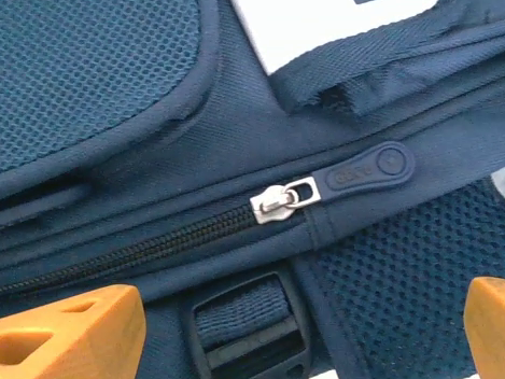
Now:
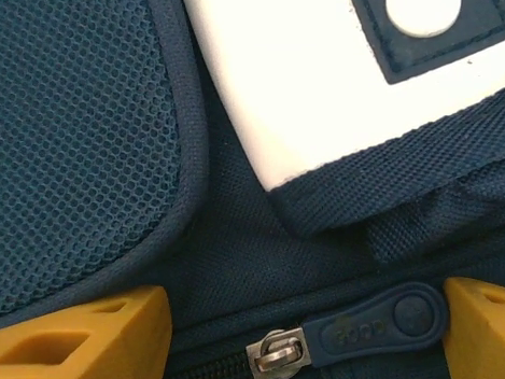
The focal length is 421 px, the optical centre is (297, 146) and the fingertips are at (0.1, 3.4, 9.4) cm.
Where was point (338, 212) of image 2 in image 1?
[327, 76]
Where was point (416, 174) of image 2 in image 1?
[376, 51]
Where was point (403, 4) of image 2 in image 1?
out of view
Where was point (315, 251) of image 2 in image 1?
[305, 125]
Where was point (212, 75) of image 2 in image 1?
out of view
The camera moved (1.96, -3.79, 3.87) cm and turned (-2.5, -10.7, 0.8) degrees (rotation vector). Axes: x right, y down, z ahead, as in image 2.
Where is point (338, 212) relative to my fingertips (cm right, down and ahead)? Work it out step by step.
Same point in image 1: (327, 76)
Lens distortion: small
Without the rotation = (327, 76) rotated by (2.5, 10.7, -0.8) degrees = (407, 53)
Parallax in y = 53 - 212 = -159 px
Pixels from centre = 53 - 146 = -93 px
Depth = (focal length * move down - pixels from centre * move ahead) / parallax = (421 * (-3.79) - (-93) * 3.87) / (-159) = (-1595.59 - (-359.91)) / (-159) = -1235.68 / (-159) = 7.8 cm
Right of the camera = (x - centre x) * depth / focal length = (338 - 297) * 7.8 / 421 = 0.8 cm
Down from the camera = (y - centre y) * depth / focal length = (212 - 146) * 7.8 / 421 = 1.2 cm
Offset = (right, down, depth) - fingertips = (0.8, 1.2, 7.8) - (0.1, 3.4, 9.4) = (0.7, -2.2, -1.6) cm
Between the fingers? no
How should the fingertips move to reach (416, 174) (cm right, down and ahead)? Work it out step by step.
Same point in image 1: (376, 51)
Lens distortion: small
Without the rotation = (376, 51) rotated by (2.5, 10.7, -0.8) degrees = (461, 24)
Parallax in y = 24 - 174 = -150 px
Pixels from centre = 24 - 146 = -122 px
Depth = (focal length * move down - pixels from centre * move ahead) / parallax = (421 * (-3.79) - (-122) * 3.87) / (-150) = (-1595.59 - (-472.14)) / (-150) = -1123.45 / (-150) = 7.5 cm
Right of the camera = (x - centre x) * depth / focal length = (416 - 297) * 7.5 / 421 = 2.1 cm
Down from the camera = (y - centre y) * depth / focal length = (174 - 146) * 7.5 / 421 = 0.5 cm
Offset = (right, down, depth) - fingertips = (2.1, 0.5, 7.5) - (0.1, 3.4, 9.4) = (2.0, -2.9, -1.9) cm
Between the fingers? no
